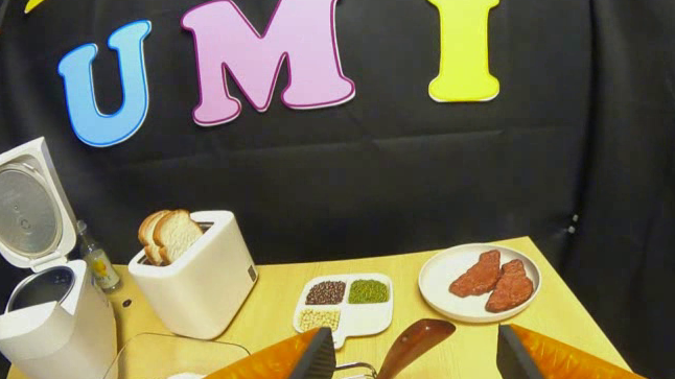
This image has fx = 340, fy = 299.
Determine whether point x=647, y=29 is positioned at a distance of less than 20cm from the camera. No
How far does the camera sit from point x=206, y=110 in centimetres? Somewhere near 65.1cm.
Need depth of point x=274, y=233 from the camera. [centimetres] Its depth is about 74.6cm.
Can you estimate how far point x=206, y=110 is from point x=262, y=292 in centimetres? Roughly 42.5cm in a straight line.
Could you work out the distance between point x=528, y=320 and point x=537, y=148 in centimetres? I'd say 48.2cm.
